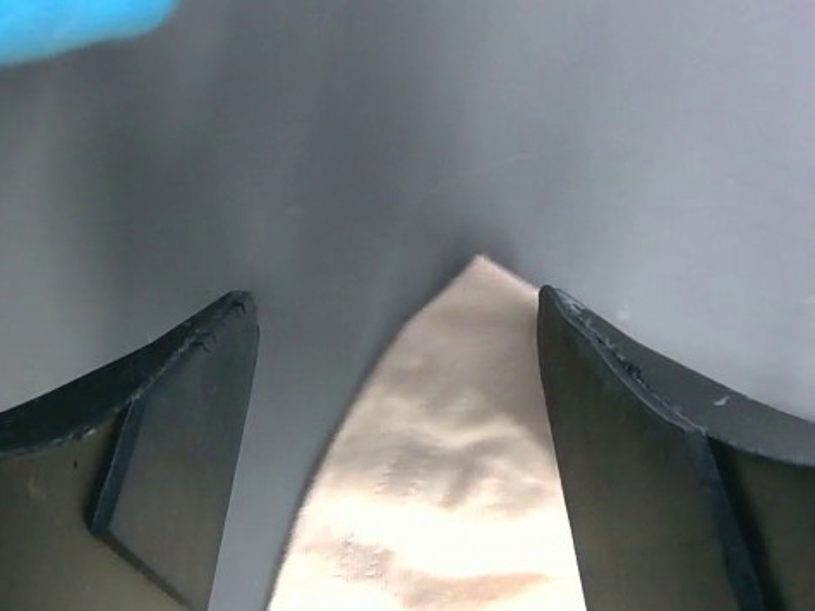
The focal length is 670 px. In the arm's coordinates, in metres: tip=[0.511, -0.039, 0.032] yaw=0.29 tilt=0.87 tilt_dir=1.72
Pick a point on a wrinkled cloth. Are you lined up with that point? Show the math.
Wrinkled cloth: pixel (433, 527)
Going straight down, the gripper lands at: (389, 303)
Offset right in the picture ≈ 0.011 m
Offset up in the picture ≈ -0.054 m
Picture right, in the arm's axes = (cos(yaw), sin(yaw)) = (cos(0.29), sin(0.29)) = (0.958, 0.286)
Picture up, in the arm's axes = (-sin(yaw), cos(yaw)) = (-0.286, 0.958)
Move = offset right × picture right + offset up × picture up = 0.011 × (0.958, 0.286) + (-0.054) × (-0.286, 0.958) = (0.026, -0.049) m
Target = tip + move = (0.511, -0.039) + (0.026, -0.049) = (0.537, -0.088) m
Length of the move = √(0.026² + (-0.049)²) = 0.055 m
Lined up (within 0.02 m)? 0.055 ≥ 0.02, so no
